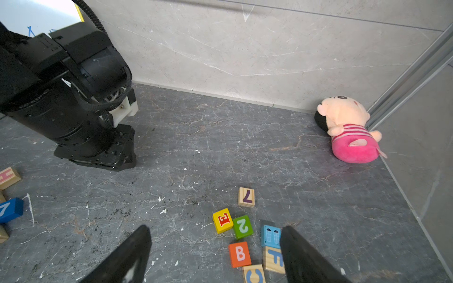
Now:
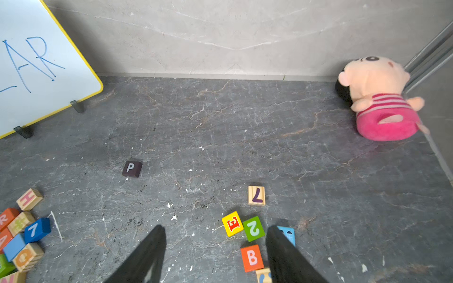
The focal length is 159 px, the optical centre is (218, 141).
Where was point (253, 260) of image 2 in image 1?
[241, 255]
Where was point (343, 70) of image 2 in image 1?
[321, 103]
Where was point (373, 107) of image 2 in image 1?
[344, 134]
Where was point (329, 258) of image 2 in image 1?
hidden
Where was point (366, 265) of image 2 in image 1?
[344, 269]
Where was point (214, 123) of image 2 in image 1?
[211, 132]
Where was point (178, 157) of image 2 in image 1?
[173, 156]
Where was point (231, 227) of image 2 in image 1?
[221, 222]
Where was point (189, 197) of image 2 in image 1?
[181, 193]
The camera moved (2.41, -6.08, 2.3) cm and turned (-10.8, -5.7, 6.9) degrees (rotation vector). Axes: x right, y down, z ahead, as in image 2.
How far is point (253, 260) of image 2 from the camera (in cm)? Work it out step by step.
In image 1: (241, 255)
Lens distortion: small, but non-square pixels can throw off triangulation
Estimated depth ≈ 24.8 cm
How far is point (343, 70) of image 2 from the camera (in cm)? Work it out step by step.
In image 1: (321, 103)
Lens distortion: small
Without the rotation = (321, 103) rotated by (10.8, 5.7, -6.9) degrees = (346, 49)
Parallax in y = 49 - 70 = -21 px
Pixels from centre = 49 - 141 = -92 px
Depth = (focal length × move down - pixels from centre × move ahead) / parallax = (159 × (-6.08) - (-92) × 2.3) / (-21) = (-966.72 - (-211.6)) / (-21) = -755.12 / (-21) = 36.0 cm
